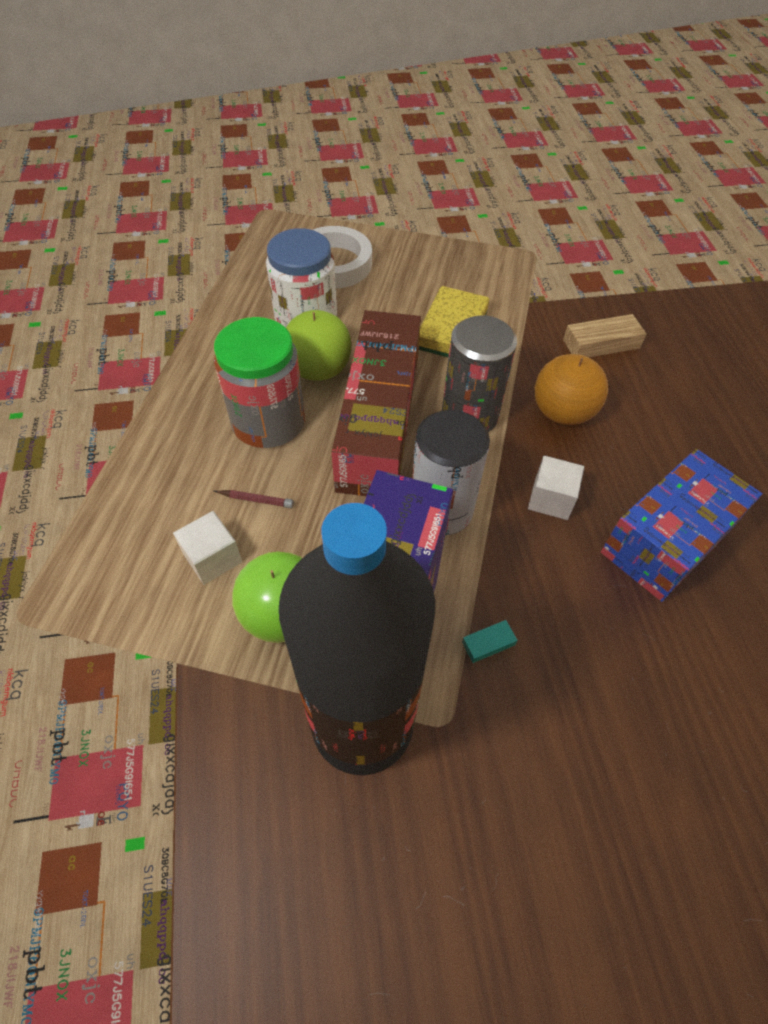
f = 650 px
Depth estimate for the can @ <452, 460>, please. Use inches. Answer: 22.1in
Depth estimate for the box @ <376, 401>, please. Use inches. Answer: 26.3in
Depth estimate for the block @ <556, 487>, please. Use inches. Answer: 25.5in
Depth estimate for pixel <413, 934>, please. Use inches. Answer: 18.7in
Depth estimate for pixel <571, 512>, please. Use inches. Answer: 26.8in
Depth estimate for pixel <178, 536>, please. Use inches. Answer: 23.9in
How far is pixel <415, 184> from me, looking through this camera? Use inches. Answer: 89.2in
